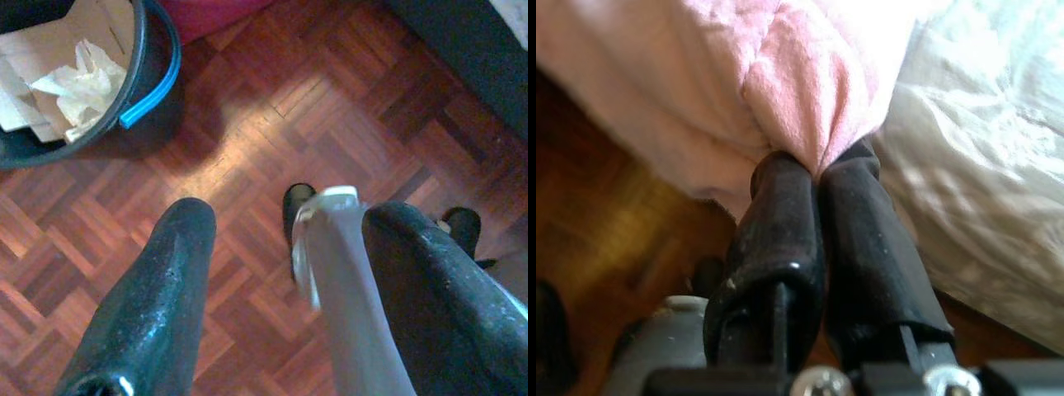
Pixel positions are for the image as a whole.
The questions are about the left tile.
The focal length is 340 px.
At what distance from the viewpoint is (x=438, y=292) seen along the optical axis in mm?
64

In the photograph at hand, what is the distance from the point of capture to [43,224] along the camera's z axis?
0.65 m

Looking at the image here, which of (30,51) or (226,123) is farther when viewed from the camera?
(226,123)

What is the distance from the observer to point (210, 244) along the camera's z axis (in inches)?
3.60

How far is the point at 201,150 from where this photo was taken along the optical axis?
628 millimetres

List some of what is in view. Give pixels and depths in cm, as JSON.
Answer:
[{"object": "parquet floor", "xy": [248, 123], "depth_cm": 62.2}]

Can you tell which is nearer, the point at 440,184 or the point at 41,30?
the point at 41,30

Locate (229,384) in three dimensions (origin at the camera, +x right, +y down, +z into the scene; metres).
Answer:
(-0.066, 0.366, 0.646)

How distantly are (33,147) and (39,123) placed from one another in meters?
0.04

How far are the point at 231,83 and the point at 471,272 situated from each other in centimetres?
60.8

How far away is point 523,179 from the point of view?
23.77 inches

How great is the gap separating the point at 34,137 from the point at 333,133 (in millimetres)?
479

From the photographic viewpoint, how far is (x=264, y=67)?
2.015ft

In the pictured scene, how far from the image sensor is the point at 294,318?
2.079ft

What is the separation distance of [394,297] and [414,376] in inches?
0.71

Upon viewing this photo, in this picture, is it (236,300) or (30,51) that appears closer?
(30,51)

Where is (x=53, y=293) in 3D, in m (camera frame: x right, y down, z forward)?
(-0.417, 0.189, 0.656)

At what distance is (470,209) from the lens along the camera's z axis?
0.61 meters
